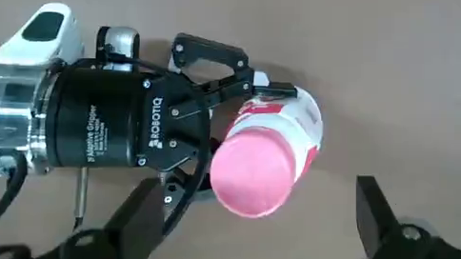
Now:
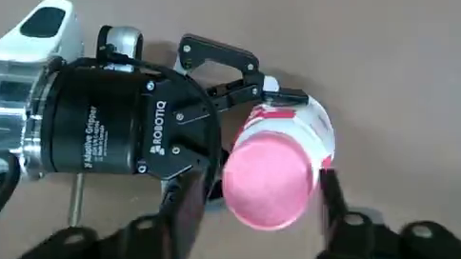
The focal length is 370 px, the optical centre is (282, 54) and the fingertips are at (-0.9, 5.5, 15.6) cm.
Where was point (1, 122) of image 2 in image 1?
[8, 122]
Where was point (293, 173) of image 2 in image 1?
[278, 165]
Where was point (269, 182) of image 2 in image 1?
[255, 174]
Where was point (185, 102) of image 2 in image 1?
[179, 98]
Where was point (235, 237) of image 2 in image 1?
[224, 223]
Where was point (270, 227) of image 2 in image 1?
[255, 214]
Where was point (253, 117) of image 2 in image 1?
[242, 113]
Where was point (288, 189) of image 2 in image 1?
[273, 180]
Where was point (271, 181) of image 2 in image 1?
[257, 172]
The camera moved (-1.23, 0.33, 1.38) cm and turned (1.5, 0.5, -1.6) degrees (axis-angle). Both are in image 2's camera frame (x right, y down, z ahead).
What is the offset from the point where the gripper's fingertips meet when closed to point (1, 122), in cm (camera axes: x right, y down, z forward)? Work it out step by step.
In image 1: (8, 122)
Lens distortion: small
Corrected for the turn = (8, 122) rotated by (-1.5, -0.5, 1.6) degrees = (0, 125)
Parallax in y = 125 − 122 = 3 px, too small to triangulate
Depth by eye ≈ 20.8 cm
Right of the camera ≈ -16.0 cm
Down from the camera ≈ 3.9 cm
From the fingertips = (right, down, depth) − fingertips = (-16.0, 3.9, 20.8) − (-0.9, 5.5, 15.6) = (-15.1, -1.6, 5.2) cm
Between the fingers? no
